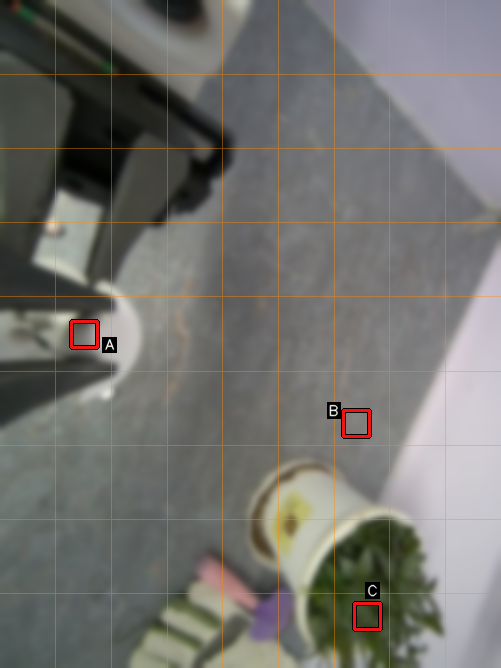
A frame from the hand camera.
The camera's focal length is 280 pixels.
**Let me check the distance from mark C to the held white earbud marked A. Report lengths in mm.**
roughly 358 mm

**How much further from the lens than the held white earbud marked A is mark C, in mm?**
roughly 174 mm

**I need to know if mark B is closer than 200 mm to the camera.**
no

